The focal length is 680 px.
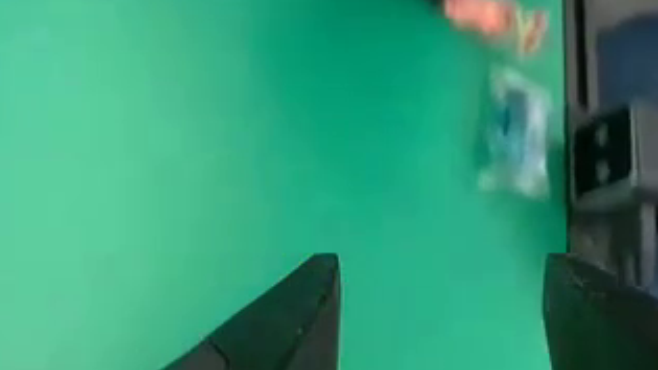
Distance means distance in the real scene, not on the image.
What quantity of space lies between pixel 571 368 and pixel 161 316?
20.6cm

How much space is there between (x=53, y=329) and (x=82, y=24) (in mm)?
132

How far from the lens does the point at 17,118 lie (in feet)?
0.921

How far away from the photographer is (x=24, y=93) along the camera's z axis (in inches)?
11.20

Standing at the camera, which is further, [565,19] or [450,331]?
[565,19]

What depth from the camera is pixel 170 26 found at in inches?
12.20

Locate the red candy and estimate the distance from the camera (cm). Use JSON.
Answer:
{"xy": [485, 7], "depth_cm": 34.8}

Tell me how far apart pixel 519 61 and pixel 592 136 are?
0.061 metres

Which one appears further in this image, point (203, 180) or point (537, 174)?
point (537, 174)

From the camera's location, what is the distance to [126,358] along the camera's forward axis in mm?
261

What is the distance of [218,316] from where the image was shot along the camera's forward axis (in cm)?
27.4

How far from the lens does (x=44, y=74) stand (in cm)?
28.9

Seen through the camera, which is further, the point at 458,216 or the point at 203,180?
the point at 458,216

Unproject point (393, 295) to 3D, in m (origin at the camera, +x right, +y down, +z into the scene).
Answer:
(0.028, 0.048, 0.294)

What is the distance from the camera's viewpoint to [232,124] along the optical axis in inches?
11.87

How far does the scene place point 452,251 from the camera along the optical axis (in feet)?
1.009

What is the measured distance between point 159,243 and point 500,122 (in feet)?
0.551

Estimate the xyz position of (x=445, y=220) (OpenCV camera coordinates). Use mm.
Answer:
(54, 16, 312)
